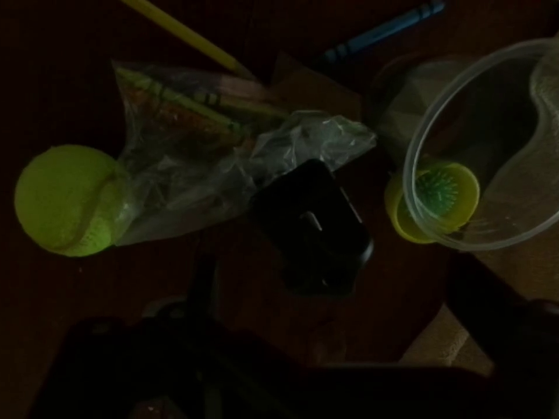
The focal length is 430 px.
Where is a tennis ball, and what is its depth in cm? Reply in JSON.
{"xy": [71, 200], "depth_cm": 22.2}
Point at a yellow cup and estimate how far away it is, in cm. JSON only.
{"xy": [397, 221], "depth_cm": 28.3}
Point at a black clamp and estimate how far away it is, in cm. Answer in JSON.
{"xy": [313, 227], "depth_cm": 20.4}
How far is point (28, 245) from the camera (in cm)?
29.7
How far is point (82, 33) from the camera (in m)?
0.236
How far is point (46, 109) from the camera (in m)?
0.253
